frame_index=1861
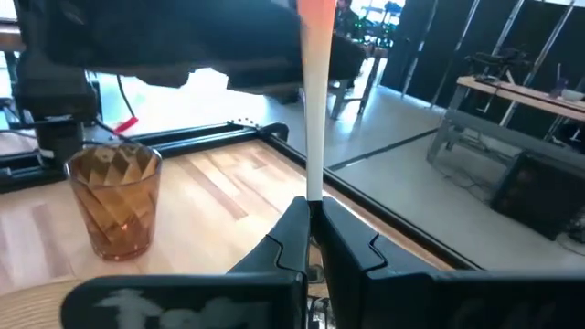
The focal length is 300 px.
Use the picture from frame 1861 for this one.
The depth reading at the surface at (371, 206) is 51.7 cm.
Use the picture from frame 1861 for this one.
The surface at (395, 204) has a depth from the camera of 211.3 cm.
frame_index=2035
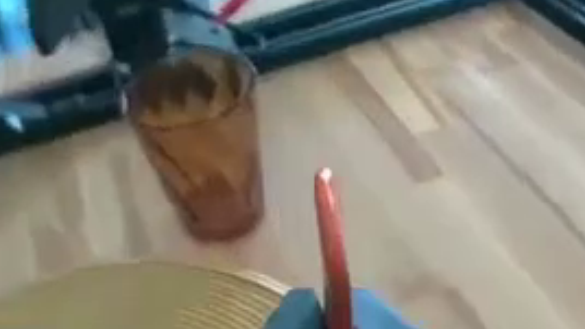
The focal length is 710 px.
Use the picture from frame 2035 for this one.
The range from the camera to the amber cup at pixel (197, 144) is 44.5 cm.
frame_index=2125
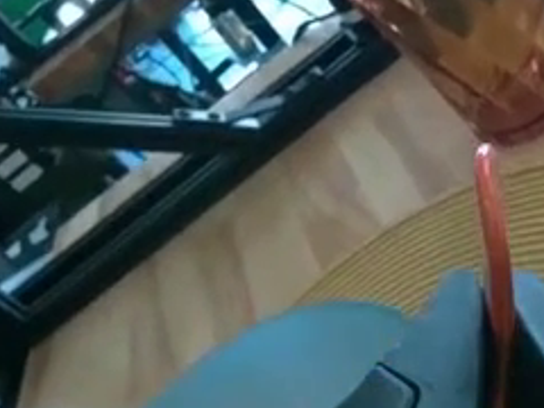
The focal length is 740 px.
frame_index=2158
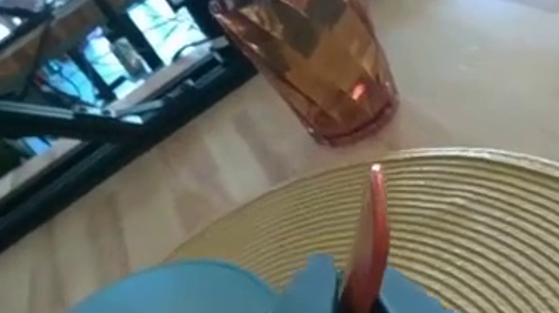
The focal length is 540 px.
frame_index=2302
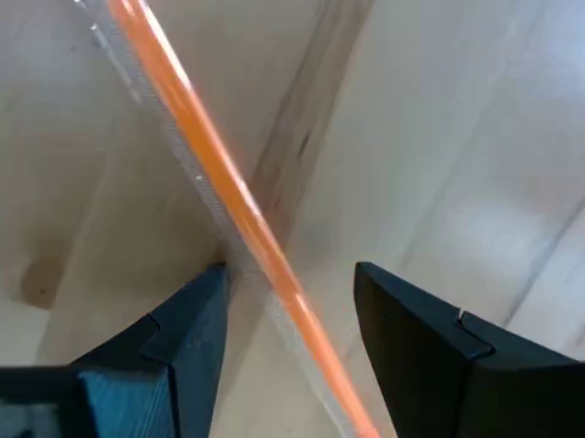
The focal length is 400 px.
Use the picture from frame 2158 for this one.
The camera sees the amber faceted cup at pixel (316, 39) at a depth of 30.9 cm.
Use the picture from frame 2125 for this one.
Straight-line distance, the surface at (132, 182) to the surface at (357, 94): 23.2 cm.
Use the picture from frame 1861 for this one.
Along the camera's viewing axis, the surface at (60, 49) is 9.1 cm out.
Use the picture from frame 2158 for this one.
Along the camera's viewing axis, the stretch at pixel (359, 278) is 8.7 cm out.
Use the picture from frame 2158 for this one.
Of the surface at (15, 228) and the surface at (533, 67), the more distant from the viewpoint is the surface at (15, 228).
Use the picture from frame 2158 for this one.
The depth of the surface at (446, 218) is 25.9 cm.
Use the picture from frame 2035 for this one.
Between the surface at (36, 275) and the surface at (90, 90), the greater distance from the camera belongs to the surface at (90, 90).
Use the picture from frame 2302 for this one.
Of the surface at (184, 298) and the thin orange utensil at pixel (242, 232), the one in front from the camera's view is the surface at (184, 298).
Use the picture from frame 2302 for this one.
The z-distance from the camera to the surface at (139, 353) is 5.9 cm.
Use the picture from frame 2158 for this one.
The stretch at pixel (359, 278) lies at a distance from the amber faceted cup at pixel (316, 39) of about 23.8 cm.
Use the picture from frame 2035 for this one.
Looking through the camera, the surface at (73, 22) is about 21.7 cm away.
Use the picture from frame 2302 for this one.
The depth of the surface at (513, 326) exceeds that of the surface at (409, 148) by 3.7 cm.
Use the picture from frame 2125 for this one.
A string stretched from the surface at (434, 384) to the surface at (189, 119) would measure 46.7 cm.
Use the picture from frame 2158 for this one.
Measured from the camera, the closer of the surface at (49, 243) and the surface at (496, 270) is the surface at (496, 270).
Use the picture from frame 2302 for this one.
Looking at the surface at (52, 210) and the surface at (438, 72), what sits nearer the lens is the surface at (52, 210).
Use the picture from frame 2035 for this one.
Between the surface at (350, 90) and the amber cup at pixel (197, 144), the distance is 21.9 cm.
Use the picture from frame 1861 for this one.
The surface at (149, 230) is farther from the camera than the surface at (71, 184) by 6.1 cm.
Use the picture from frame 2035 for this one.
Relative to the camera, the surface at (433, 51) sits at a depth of 65.5 cm.
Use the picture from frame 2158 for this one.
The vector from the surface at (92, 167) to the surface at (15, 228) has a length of 9.0 cm.
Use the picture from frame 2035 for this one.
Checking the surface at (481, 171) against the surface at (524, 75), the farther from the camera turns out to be the surface at (524, 75).
